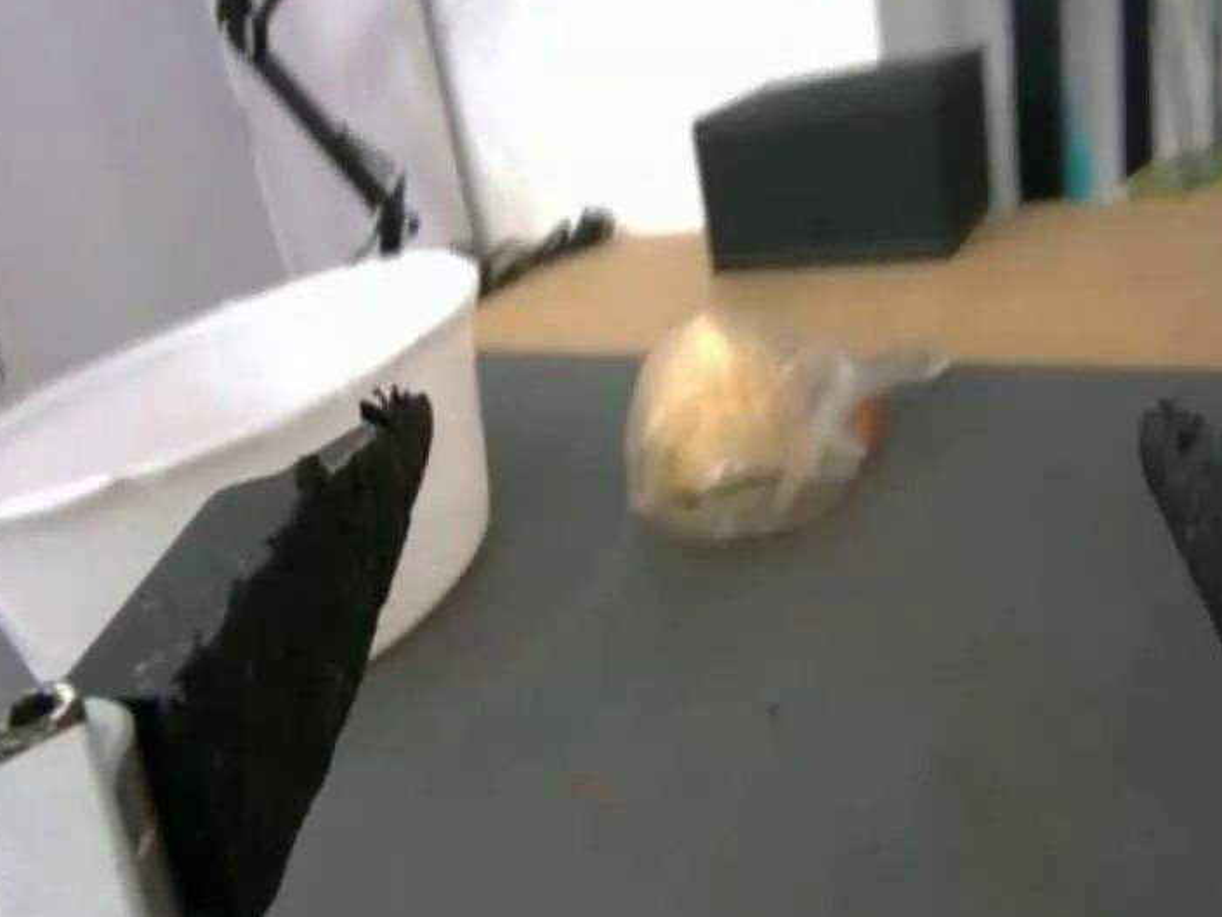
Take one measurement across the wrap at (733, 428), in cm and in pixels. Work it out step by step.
True span: about 11.2 cm
Edges: (628, 408), (868, 455)
Apparent span = sqrt((868 - 628)^2 + (455 - 408)^2) = 245 px
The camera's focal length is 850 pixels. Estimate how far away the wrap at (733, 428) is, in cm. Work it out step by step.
Depth = focal length * true span / apparent span = 850 * 11.2 / 245 = 38.9 cm
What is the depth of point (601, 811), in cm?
25.9
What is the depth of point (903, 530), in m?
0.336
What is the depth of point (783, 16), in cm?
74.0
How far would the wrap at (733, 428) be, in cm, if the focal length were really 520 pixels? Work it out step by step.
Depth = focal length * true span / apparent span = 520 * 11.2 / 245 = 23.8 cm
